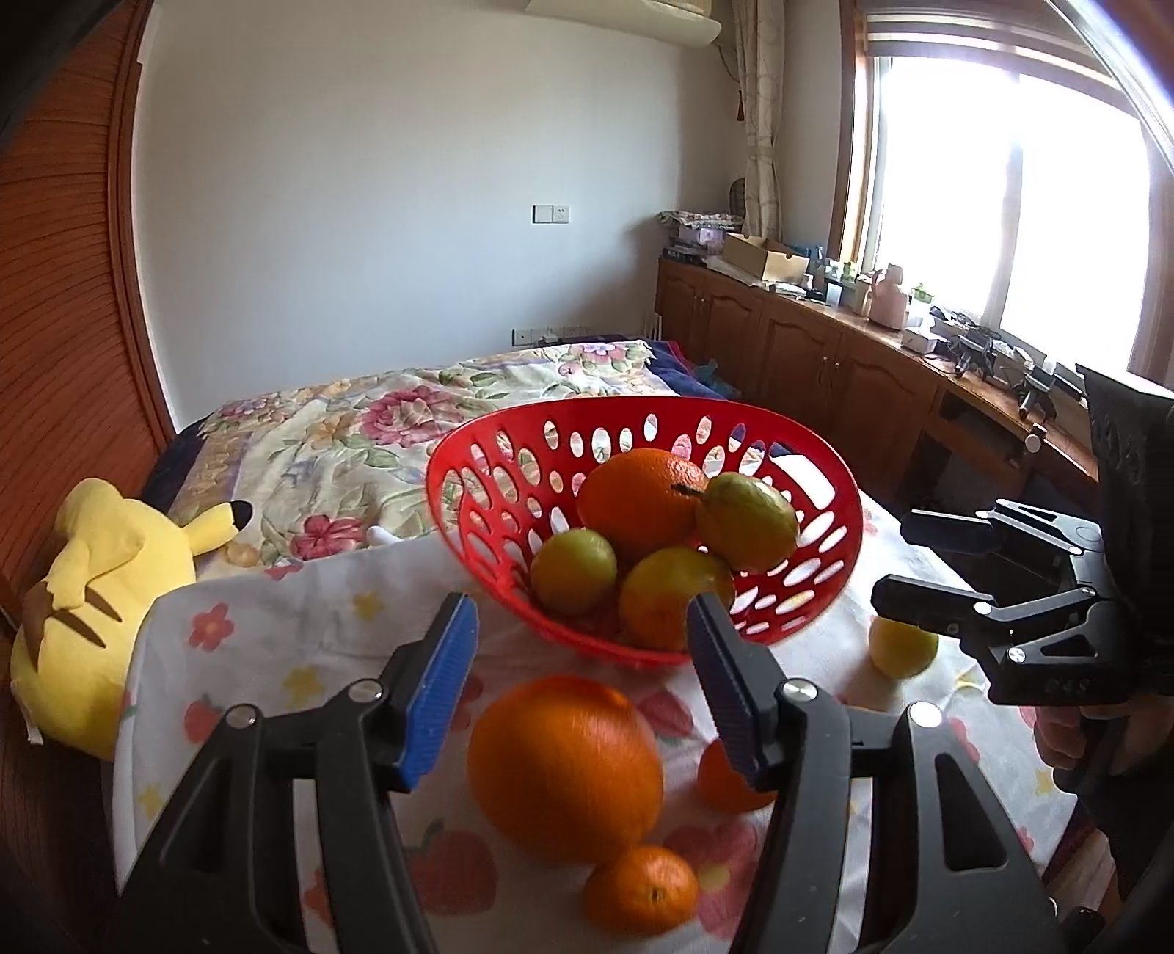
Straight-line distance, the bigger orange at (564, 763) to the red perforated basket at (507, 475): 207 millimeters.
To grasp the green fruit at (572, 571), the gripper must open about 52 millimeters.
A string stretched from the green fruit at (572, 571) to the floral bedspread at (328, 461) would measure 817 millimeters.
